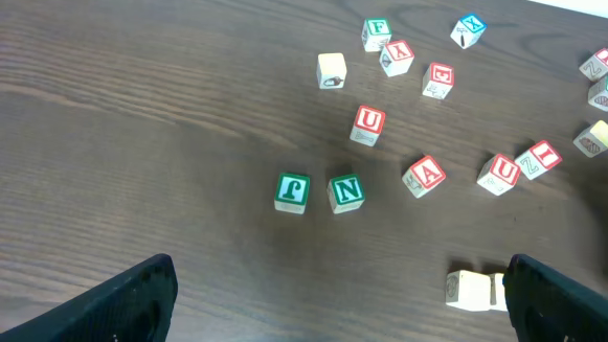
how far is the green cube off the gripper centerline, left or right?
4.4 centimeters left
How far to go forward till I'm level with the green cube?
20.9 centimeters
